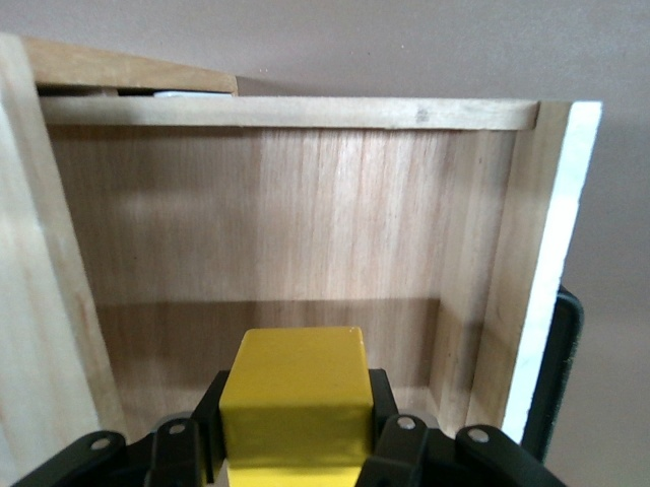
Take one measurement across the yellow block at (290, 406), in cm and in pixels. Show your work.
Physical size ≈ 4.9 cm
Edges: (219, 406), (372, 406)
Size in pixels = 372 - 219 = 153 px
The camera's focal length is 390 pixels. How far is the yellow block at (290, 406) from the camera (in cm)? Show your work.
Depth = focal length * physical size / size in pixels = 390 * 4.9 / 153 = 12.5 cm
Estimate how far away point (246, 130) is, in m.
0.158
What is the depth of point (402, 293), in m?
0.191
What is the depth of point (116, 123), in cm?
13.0
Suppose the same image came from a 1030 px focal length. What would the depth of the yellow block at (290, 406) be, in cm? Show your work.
Depth = focal length * physical size / size in pixels = 1030 * 4.9 / 153 = 33.0 cm
